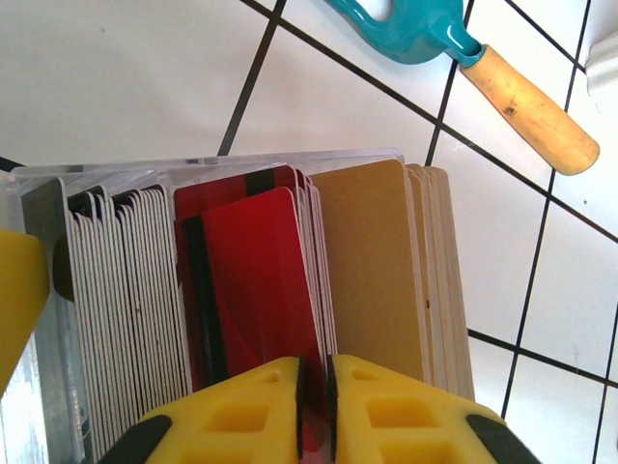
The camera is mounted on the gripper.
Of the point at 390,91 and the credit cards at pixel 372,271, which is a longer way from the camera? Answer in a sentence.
Of the two, the point at 390,91 and the credit cards at pixel 372,271, the farther is the point at 390,91.
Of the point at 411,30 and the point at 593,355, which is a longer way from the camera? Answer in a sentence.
Of the two, the point at 411,30 and the point at 593,355, the farther is the point at 593,355.
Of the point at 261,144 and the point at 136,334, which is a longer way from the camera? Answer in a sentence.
Of the two, the point at 261,144 and the point at 136,334, the farther is the point at 261,144.
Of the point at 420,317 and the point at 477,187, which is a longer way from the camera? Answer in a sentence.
Of the two, the point at 420,317 and the point at 477,187, the farther is the point at 477,187.
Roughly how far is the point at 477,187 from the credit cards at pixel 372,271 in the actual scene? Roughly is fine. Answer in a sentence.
A straight line from the point at 477,187 to the credit cards at pixel 372,271 would be 147 mm long.
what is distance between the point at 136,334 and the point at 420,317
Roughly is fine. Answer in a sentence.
The 3D distance between the point at 136,334 and the point at 420,317 comes to 68 mm.
